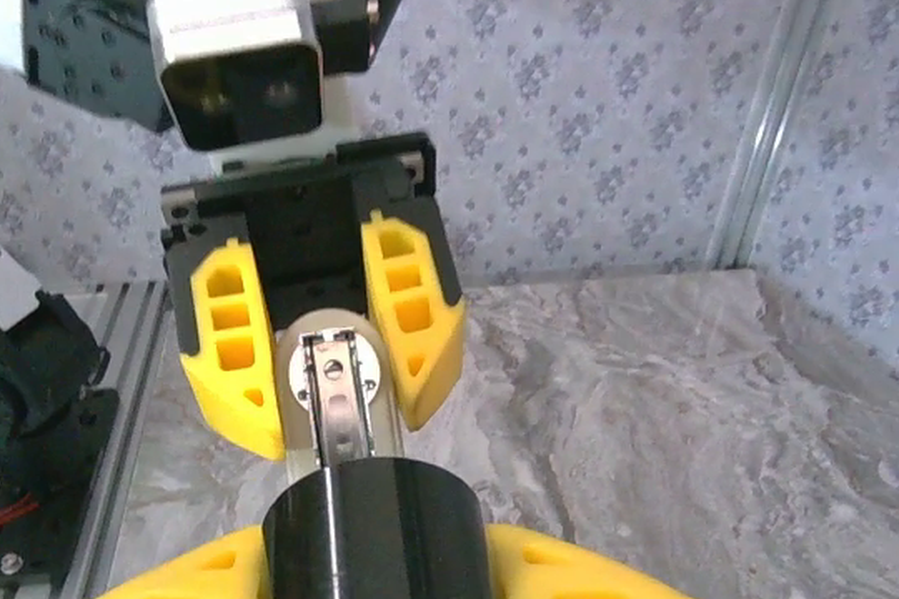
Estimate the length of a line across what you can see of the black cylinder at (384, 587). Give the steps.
True span ~ 2.5 cm
Edge pixels: (272, 587), (491, 587)
Span in pixels = 491 - 272 = 219 px
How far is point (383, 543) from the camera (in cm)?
7.3
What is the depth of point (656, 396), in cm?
60.1
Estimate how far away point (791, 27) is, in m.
0.707
